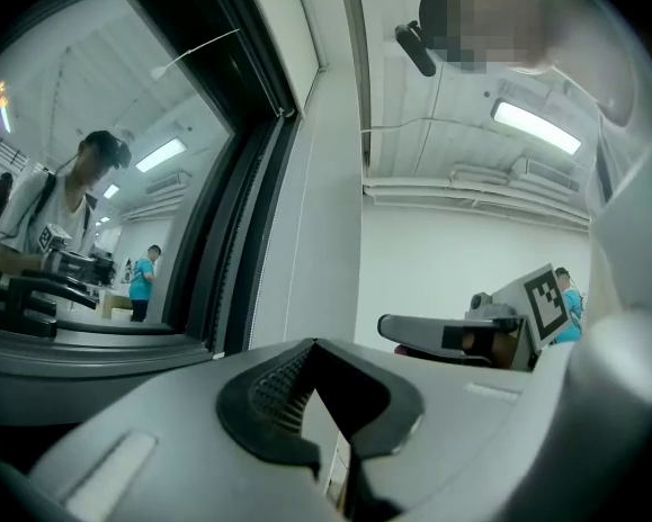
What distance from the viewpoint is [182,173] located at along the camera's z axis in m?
1.928

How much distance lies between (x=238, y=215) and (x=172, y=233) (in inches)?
14.30

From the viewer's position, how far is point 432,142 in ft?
4.765

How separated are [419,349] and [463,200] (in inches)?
104.23

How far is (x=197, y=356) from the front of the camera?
0.253m

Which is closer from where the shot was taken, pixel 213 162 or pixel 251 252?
pixel 251 252

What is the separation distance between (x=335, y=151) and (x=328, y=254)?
0.339m

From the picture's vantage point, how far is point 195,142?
1.510 meters

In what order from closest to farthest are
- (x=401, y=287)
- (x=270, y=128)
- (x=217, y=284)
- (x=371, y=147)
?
(x=217, y=284)
(x=270, y=128)
(x=371, y=147)
(x=401, y=287)

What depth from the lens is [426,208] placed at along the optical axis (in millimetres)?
2085

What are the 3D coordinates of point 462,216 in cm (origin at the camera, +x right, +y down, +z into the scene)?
(189.5, -60.6, 197.9)

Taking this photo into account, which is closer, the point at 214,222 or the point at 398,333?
the point at 398,333

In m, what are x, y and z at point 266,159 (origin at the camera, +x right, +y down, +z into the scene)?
(-0.168, -0.292, 0.423)

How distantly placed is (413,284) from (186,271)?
2084 millimetres

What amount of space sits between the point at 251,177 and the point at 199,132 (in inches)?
81.67

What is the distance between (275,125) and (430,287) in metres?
2.122

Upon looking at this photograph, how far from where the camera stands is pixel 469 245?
6.157 feet

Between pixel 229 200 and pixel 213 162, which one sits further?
pixel 213 162

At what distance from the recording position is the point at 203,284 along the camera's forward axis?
32.5 cm

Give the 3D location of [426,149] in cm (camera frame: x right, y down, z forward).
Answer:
(114.1, -125.0, 155.8)

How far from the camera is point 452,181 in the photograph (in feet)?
4.957

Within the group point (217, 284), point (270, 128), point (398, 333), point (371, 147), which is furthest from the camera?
point (371, 147)

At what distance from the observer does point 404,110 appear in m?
1.198
